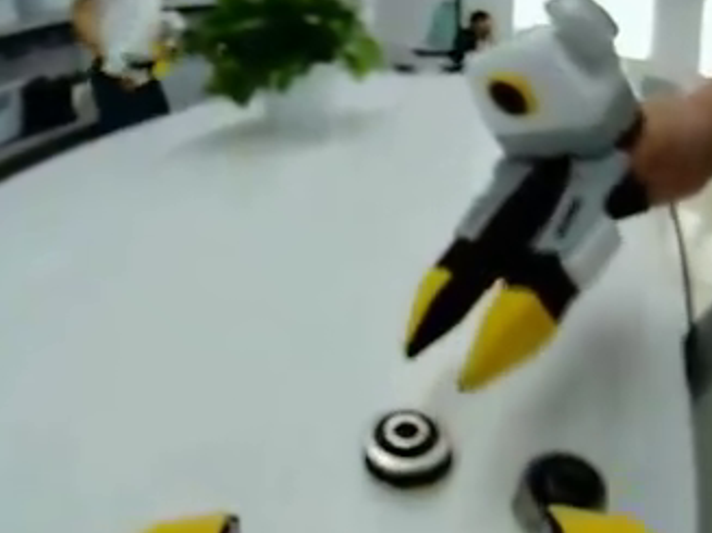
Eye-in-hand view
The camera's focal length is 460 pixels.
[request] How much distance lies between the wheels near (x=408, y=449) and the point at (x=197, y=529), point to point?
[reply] Looks like 12cm.
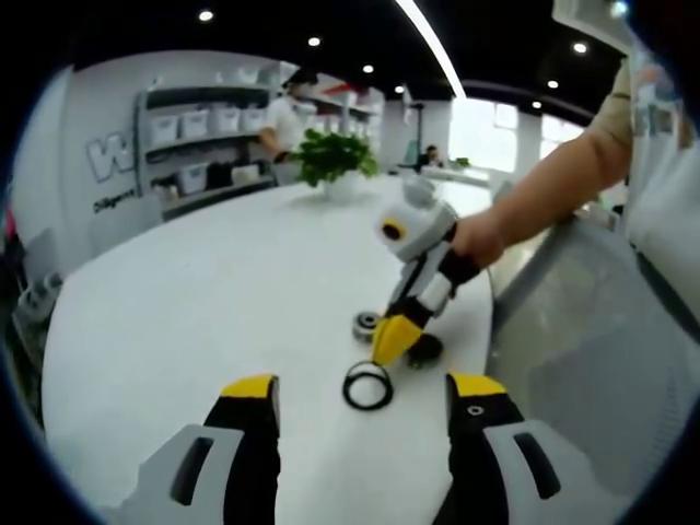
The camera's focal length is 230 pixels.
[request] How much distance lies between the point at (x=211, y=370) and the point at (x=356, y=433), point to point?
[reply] Looks like 18cm.
